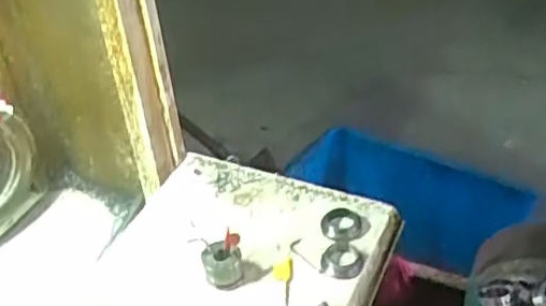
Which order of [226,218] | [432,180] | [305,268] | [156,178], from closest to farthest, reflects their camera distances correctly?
1. [305,268]
2. [226,218]
3. [156,178]
4. [432,180]

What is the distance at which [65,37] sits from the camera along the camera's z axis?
1.090 meters

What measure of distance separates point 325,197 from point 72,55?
49.8 centimetres

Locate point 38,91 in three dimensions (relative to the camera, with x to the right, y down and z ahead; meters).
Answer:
(-0.422, -0.110, 1.208)

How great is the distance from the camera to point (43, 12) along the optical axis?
3.517 ft

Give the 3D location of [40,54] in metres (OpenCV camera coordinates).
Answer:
(-0.397, -0.169, 1.146)

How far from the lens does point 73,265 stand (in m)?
1.150

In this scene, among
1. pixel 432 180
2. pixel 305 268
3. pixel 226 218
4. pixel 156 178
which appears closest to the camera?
pixel 305 268

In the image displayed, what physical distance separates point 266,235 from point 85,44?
446mm

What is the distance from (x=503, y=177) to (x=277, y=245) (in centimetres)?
123.0

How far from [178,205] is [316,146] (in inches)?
34.65

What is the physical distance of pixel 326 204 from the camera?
0.913 m

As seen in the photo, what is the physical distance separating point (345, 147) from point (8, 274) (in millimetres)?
915

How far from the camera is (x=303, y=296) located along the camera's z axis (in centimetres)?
80.3

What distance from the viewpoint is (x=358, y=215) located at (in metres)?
0.900

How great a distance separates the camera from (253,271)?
0.862 metres

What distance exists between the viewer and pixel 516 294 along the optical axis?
855mm

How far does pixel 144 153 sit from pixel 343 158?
2.537 ft

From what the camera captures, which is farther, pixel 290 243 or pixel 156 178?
pixel 156 178

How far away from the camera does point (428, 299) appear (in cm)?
101.6

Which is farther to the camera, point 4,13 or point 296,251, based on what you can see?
point 4,13

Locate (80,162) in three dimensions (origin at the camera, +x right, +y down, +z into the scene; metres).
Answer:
(-0.375, 0.019, 1.310)

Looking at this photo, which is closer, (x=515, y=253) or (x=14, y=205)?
(x=515, y=253)
